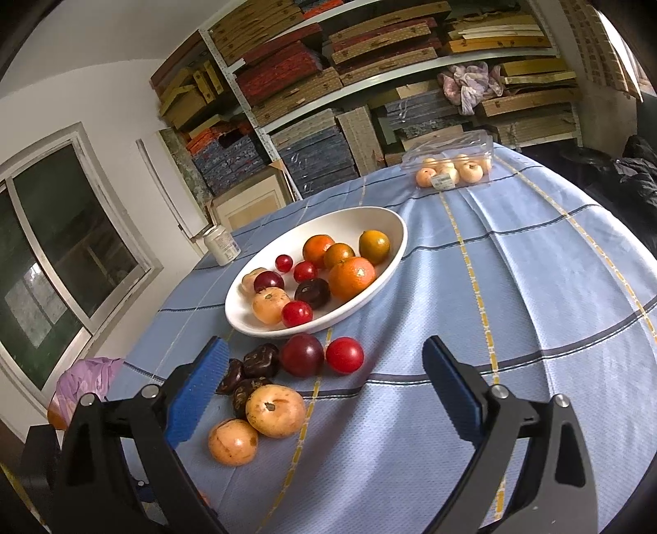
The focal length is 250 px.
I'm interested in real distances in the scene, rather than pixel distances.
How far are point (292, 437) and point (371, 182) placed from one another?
55.7 centimetres

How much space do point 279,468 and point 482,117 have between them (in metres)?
1.495

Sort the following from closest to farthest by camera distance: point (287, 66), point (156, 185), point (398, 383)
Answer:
point (398, 383) < point (287, 66) < point (156, 185)

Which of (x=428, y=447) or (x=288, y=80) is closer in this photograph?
(x=428, y=447)

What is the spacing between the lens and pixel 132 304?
43.73 inches

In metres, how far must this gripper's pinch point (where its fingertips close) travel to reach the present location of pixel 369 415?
0.077

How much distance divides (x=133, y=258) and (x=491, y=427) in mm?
1728

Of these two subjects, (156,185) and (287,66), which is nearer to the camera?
(287,66)

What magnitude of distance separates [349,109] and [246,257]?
1.178m

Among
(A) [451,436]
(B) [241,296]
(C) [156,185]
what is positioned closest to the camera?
(A) [451,436]

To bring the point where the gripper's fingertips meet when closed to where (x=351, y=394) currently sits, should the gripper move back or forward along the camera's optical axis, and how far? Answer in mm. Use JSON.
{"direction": "forward", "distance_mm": 60}

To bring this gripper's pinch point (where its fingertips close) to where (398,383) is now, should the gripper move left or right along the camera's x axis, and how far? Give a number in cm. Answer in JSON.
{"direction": "right", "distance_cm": 5.6}

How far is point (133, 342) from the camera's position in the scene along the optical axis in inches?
41.62

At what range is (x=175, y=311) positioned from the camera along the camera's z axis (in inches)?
19.44

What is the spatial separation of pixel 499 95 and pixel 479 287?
49.98 inches

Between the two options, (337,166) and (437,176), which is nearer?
(437,176)

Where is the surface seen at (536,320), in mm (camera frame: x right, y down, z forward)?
(174, 41, 149)

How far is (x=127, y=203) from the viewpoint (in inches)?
45.18

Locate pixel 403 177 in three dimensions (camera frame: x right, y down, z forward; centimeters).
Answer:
(18.0, -21.4, 53.3)

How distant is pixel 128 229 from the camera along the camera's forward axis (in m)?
1.206

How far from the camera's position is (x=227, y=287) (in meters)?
0.472

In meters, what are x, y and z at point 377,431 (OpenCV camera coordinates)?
(0.038, 0.113, 0.149)

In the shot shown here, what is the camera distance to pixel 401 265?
290mm

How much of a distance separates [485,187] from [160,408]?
468mm

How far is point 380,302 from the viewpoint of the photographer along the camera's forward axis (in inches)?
10.20

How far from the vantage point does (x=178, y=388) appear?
0.071 m

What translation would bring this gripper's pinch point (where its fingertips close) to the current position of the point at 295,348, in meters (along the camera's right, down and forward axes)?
(-0.026, 0.030, 0.081)
